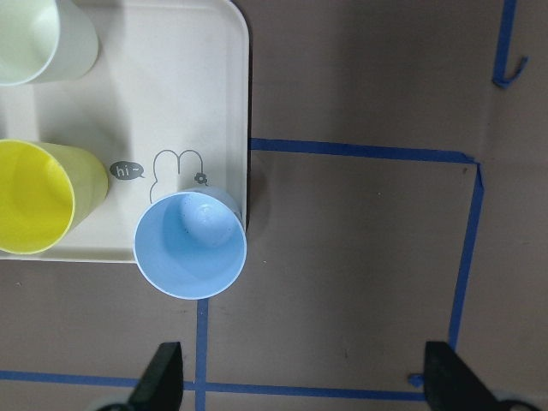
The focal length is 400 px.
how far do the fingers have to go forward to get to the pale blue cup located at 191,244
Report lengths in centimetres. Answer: 18.6 cm
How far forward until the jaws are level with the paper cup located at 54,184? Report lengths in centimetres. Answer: 17.6 cm
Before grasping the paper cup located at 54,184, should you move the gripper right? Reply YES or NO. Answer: NO
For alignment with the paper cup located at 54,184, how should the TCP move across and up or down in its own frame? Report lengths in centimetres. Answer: left: 19.9 cm; up: 5.7 cm
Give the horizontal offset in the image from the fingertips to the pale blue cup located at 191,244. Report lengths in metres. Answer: left: 0.088 m
